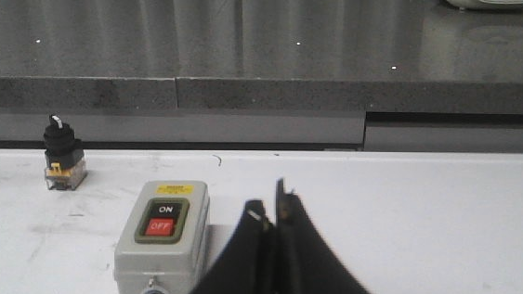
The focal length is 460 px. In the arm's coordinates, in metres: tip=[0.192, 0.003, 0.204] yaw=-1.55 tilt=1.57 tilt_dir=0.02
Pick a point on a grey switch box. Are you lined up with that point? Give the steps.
Grey switch box: pixel (163, 242)
Going straight down, the gripper lands: below the image
Offset right in the image ≈ -0.082 m
Offset up in the image ≈ 0.172 m
Image right, in the arm's axes = (cos(yaw), sin(yaw)) = (cos(-1.55), sin(-1.55)) = (0.021, -1.000)
Image up, in the arm's axes = (-sin(yaw), cos(yaw)) = (1.000, 0.021)
Move = offset right · image right + offset up · image up = -0.082 · (0.021, -1.000) + 0.172 · (1.000, 0.021) = (0.170, 0.086) m
Goal = tip + move = (0.192, 0.003) + (0.170, 0.086) = (0.362, 0.089) m
Distance to move = √(0.170² + 0.086²) = 0.191 m
Lined up (within 0.02 m)? 0.191 ≥ 0.02, so no
